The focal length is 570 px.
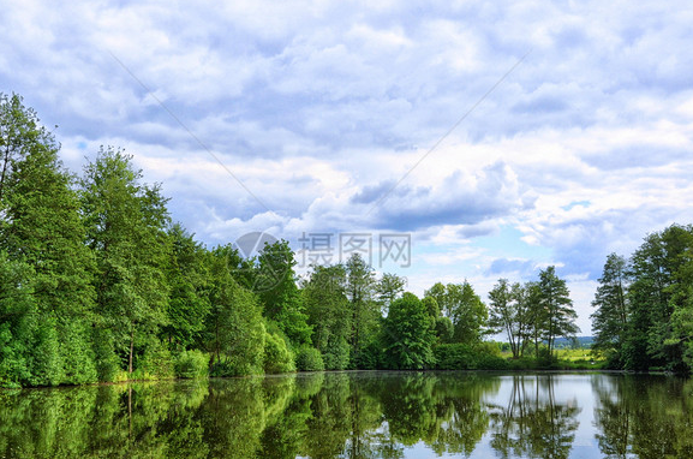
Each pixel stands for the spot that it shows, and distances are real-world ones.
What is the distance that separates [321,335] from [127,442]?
5417cm

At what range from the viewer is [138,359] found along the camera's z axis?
36.8 meters

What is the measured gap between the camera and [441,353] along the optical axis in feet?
232

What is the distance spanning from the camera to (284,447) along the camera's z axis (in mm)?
11596

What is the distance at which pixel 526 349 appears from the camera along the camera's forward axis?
76817mm

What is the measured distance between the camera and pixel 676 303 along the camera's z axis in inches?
1956

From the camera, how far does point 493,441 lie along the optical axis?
41.7ft

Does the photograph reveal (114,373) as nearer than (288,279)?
Yes

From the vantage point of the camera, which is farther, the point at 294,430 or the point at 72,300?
the point at 72,300

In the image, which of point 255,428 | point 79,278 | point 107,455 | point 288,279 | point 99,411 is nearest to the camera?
point 107,455

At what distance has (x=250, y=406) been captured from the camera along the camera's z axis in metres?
20.0

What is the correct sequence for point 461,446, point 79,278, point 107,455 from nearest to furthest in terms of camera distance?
point 107,455
point 461,446
point 79,278

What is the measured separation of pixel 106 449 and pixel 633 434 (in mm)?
11997

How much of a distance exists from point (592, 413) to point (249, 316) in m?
30.0

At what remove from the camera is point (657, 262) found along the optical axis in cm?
5507

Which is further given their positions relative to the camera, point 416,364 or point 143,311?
point 416,364

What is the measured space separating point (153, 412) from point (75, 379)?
50.2 ft

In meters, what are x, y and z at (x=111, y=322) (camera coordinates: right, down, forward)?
(-13.45, 5.33, 31.66)

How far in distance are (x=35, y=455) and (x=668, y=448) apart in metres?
12.2

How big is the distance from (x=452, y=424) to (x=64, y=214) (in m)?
23.3

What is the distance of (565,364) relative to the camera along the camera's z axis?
6687cm

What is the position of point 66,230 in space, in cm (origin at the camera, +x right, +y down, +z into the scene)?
(-1469, 5, 2926)

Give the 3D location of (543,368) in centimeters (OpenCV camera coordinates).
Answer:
(2281, 1620, 6647)
